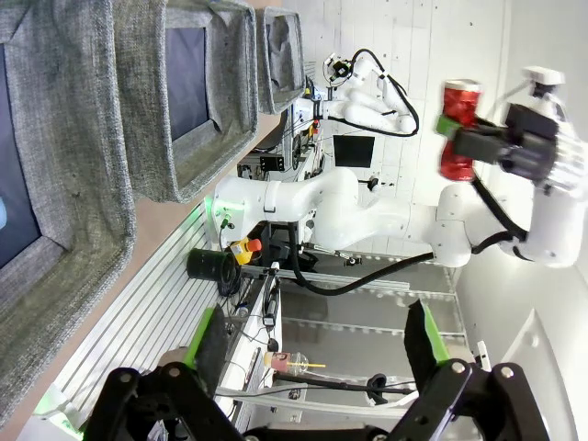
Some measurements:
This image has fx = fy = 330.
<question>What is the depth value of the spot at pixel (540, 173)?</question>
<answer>~12.4 inches</answer>
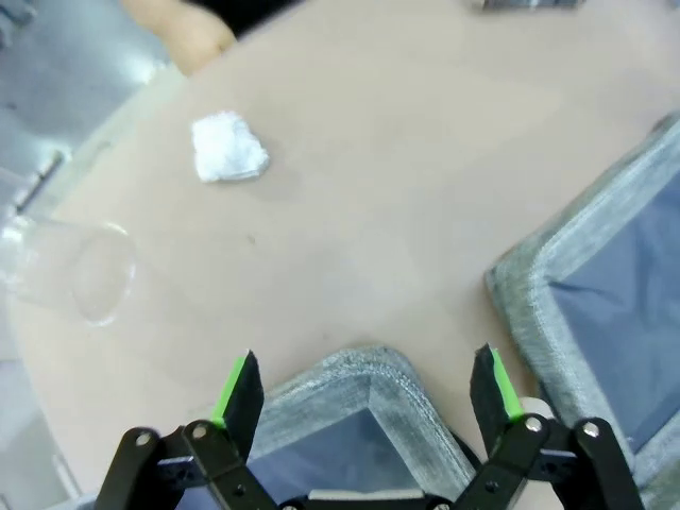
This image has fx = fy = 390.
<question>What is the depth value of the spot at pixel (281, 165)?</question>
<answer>~11.3 inches</answer>
